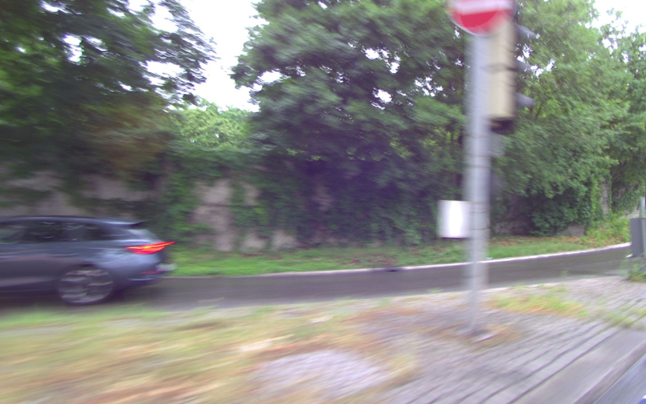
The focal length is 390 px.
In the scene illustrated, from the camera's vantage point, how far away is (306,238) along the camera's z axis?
13527mm

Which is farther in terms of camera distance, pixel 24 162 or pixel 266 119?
pixel 24 162

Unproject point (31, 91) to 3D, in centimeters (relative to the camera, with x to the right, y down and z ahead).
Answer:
(-1190, -435, 1664)

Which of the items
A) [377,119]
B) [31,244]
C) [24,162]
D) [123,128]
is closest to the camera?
[31,244]

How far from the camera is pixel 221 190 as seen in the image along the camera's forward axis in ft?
38.9

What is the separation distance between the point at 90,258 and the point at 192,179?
5.45 metres

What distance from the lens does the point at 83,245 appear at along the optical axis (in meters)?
6.62

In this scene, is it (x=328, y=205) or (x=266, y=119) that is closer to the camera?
(x=266, y=119)

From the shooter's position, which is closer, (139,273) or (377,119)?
(139,273)

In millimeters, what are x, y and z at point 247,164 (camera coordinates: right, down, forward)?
(-2206, -1075, 11784)

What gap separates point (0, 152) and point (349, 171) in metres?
10.6

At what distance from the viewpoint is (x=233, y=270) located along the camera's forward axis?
992 cm

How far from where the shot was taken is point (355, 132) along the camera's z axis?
36.1ft

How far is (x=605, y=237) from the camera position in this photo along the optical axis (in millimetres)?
16238

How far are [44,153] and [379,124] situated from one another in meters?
10.4

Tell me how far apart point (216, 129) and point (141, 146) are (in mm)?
40295

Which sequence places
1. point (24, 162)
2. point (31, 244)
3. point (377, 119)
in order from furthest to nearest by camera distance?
1. point (24, 162)
2. point (377, 119)
3. point (31, 244)

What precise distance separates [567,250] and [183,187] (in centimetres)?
1311

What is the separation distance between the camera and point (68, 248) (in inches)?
259

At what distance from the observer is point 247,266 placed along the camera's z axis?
33.3 feet

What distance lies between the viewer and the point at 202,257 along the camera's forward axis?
36.3 ft

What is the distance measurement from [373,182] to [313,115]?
11.5 ft

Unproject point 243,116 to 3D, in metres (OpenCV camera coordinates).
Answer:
(-2.22, -2.29, 11.10)
